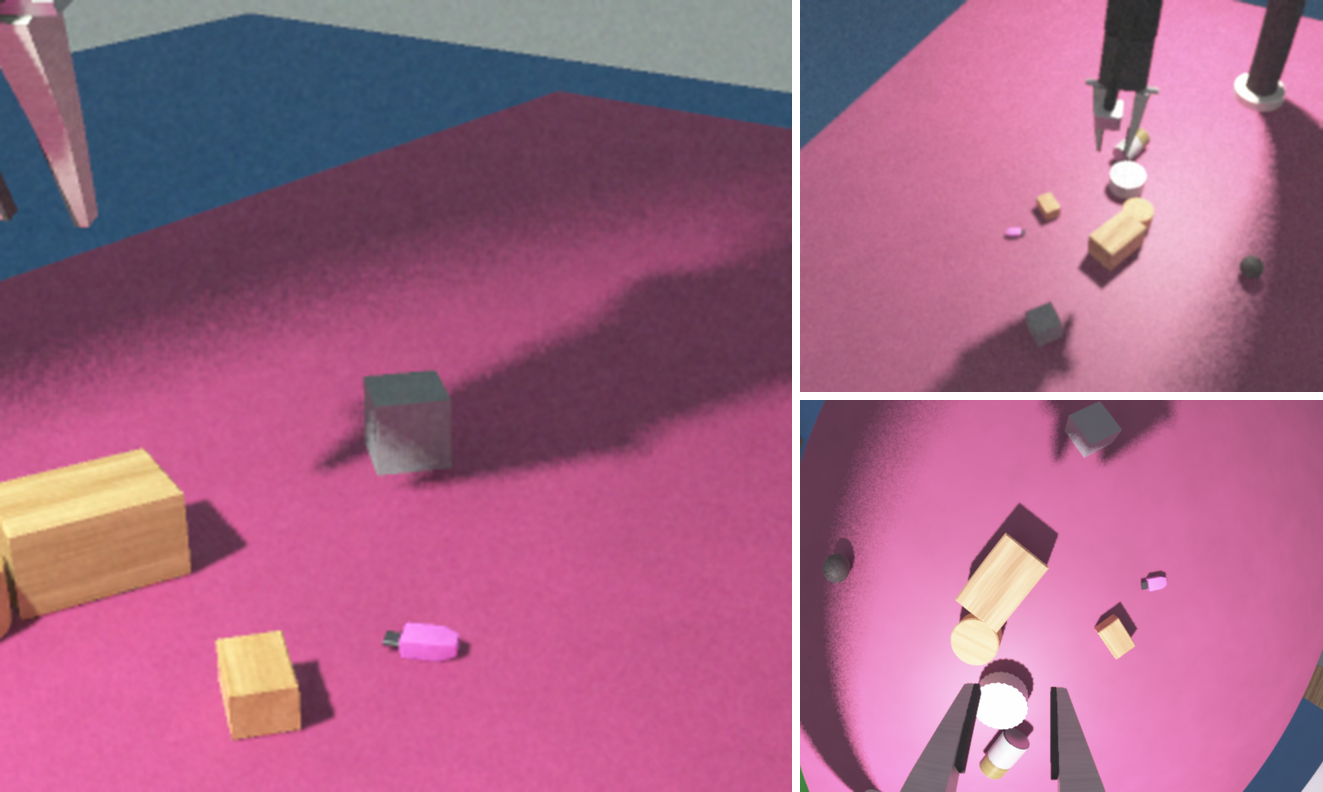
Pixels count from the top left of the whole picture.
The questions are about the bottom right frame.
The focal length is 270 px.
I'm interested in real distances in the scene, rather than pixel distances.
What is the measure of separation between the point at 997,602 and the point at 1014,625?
0.050 m

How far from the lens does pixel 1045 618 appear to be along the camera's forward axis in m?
0.259

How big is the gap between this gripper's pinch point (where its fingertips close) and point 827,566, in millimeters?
245

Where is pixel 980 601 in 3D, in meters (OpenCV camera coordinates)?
(-0.065, 0.004, 0.211)

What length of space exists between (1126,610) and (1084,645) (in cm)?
5.6

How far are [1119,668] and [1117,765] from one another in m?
0.147

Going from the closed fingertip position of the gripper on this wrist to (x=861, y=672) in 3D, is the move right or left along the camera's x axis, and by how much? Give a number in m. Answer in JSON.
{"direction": "left", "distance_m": 0.217}

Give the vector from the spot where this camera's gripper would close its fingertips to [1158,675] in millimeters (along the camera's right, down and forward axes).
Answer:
(129, 53, 184)

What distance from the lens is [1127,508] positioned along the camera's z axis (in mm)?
249

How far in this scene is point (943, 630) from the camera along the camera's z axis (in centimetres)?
25.1

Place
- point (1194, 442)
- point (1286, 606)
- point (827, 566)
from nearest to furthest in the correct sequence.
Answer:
point (827, 566) < point (1194, 442) < point (1286, 606)

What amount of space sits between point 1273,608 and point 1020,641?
330 millimetres

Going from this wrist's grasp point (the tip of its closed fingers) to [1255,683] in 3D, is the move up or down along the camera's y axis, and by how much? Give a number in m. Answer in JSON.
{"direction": "down", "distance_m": 0.089}

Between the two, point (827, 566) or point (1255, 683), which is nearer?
point (827, 566)

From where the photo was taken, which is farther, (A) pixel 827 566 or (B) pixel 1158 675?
(B) pixel 1158 675

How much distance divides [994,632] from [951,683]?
9.0 centimetres

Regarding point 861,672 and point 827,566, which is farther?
point 861,672

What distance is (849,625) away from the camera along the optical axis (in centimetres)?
23.8

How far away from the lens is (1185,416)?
238 mm

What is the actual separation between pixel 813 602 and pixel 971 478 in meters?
0.245

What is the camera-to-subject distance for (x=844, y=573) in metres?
0.211

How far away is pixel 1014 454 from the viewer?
0.230 m

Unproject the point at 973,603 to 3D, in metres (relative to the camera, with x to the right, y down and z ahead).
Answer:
(-0.071, 0.006, 0.211)

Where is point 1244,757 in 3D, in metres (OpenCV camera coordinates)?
(0.324, 0.279, 0.337)

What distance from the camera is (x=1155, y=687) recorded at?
0.937 ft

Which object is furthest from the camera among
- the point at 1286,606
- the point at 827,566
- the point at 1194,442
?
the point at 1286,606

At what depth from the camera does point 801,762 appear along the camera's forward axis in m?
0.261
